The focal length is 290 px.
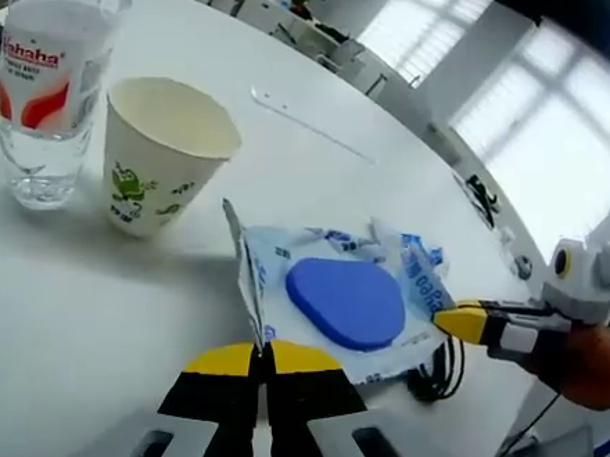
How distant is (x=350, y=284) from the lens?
20.5cm

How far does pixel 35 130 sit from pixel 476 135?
123.26 inches

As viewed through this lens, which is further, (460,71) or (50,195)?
(460,71)

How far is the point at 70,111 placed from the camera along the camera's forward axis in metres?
0.089

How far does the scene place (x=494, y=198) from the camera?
152.2 centimetres

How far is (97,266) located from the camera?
13.5 centimetres

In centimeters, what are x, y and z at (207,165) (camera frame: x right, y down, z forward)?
(-4.5, -2.9, 13.0)

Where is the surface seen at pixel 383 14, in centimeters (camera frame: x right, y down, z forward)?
(142.9, -341.6, 374.3)

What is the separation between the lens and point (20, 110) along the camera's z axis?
72mm

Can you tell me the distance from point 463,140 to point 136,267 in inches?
121.46

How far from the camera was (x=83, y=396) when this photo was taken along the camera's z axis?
0.302ft

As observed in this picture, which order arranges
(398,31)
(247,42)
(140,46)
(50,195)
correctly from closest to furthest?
(50,195) → (140,46) → (247,42) → (398,31)

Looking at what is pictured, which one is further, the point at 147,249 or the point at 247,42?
the point at 247,42

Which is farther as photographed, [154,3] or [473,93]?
[473,93]

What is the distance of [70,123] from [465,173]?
9.707 ft

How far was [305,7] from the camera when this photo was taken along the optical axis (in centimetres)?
289.0

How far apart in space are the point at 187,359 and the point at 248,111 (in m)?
0.318

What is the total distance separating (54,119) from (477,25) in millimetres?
4003

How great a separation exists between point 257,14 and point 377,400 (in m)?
3.299

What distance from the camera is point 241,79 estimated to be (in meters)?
0.420

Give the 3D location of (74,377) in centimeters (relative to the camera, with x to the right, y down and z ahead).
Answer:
(-10.6, 7.5, 9.4)

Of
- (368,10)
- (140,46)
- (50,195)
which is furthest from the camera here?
(368,10)

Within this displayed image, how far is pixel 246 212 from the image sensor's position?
0.243 m
